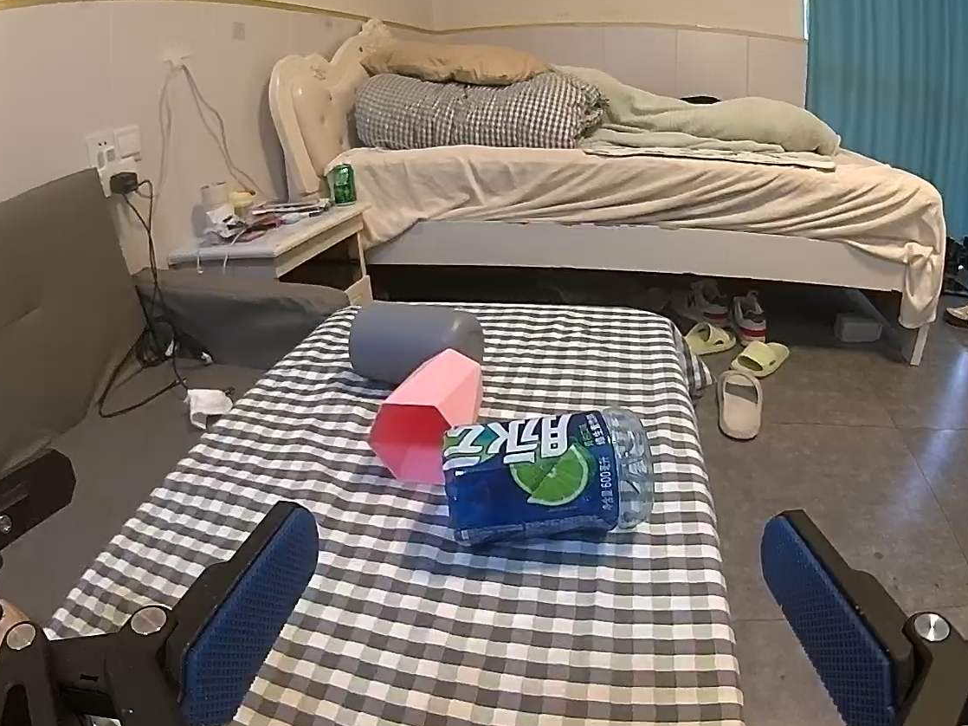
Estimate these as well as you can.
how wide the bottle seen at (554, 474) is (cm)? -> Close to 7 cm.
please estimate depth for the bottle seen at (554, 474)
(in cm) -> The camera is 27 cm from the bottle seen at (554, 474).
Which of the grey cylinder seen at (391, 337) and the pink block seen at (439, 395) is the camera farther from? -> The grey cylinder, I'd say.
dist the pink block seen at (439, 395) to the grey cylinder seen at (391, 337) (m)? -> Looks like 0.12 m.
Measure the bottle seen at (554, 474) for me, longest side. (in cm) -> Approximately 11 cm.
